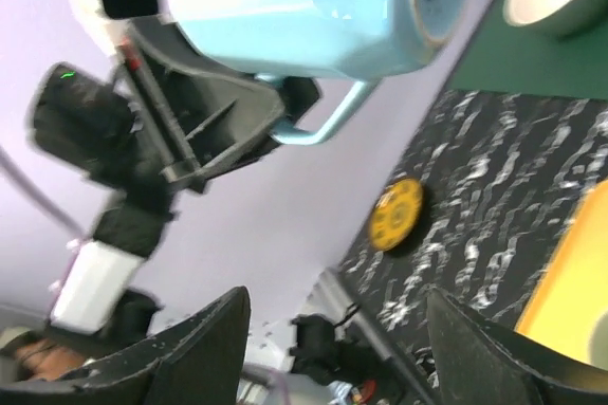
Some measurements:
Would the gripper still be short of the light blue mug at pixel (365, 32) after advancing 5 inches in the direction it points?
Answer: No
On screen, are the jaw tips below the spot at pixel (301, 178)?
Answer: Yes.
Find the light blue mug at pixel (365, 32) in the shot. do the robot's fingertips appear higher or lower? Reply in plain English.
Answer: In the shot, the robot's fingertips appear lower than the light blue mug at pixel (365, 32).
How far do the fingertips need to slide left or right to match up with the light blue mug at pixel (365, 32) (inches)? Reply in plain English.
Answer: Seen from the wrist camera, the light blue mug at pixel (365, 32) is offset from the fingertips by 0.4 inches right.
